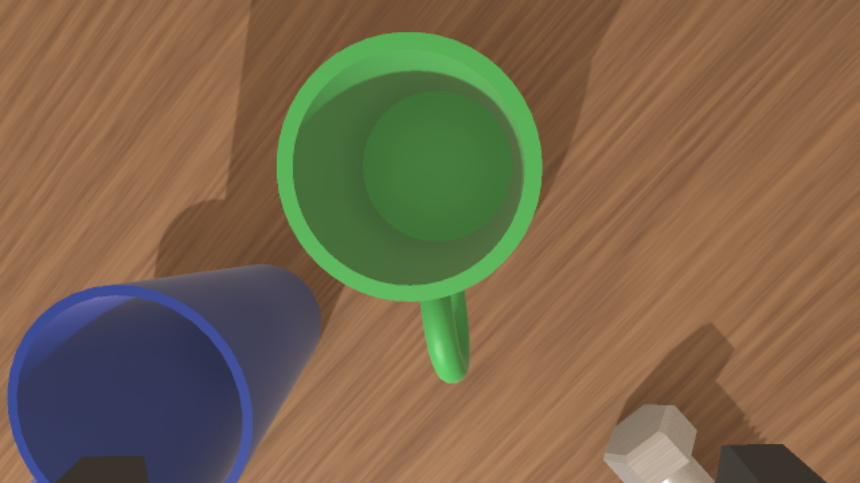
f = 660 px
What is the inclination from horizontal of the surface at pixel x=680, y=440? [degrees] 59
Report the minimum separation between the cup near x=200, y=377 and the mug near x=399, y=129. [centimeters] 2.9
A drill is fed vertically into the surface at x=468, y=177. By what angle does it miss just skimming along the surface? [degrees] 90
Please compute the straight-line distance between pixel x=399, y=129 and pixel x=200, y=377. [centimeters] 13.1
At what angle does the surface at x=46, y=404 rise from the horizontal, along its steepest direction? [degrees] 84
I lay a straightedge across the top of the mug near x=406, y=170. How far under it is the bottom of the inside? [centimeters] 8.3
